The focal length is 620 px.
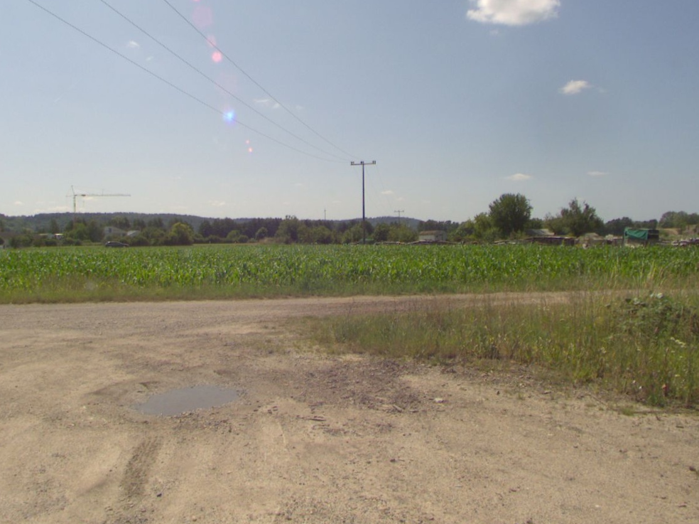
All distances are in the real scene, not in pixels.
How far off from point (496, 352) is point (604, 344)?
4.51 feet

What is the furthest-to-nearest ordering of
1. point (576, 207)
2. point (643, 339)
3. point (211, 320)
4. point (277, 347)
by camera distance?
point (576, 207) → point (211, 320) → point (277, 347) → point (643, 339)

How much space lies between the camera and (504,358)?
761 centimetres

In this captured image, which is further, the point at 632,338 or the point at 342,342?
the point at 342,342

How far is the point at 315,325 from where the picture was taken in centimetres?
1054

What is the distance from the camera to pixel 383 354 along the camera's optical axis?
8.22 metres

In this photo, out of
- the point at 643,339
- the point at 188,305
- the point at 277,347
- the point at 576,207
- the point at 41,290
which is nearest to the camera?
the point at 643,339

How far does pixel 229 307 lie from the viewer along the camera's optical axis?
13.5 m

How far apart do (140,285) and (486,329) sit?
11.0 meters

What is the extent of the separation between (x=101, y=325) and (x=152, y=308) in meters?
2.32

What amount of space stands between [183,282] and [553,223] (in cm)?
7078

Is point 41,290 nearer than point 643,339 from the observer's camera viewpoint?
No

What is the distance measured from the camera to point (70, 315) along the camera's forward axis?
39.2 ft

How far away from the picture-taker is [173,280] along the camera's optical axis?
19805mm

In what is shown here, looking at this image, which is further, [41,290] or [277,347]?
[41,290]

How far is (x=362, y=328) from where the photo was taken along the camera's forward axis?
933cm

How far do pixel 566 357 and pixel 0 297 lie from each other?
12.9 metres

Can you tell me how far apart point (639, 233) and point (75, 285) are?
60.7 meters

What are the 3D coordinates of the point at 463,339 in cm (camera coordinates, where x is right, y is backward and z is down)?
(143, -811, 96)

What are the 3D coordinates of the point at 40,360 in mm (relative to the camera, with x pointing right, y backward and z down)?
(-3969, -7564, 1224)

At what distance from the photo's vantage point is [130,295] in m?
14.5

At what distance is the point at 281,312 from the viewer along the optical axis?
12967mm

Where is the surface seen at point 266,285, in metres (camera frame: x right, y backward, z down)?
(-2.25, -16.43, 0.62)
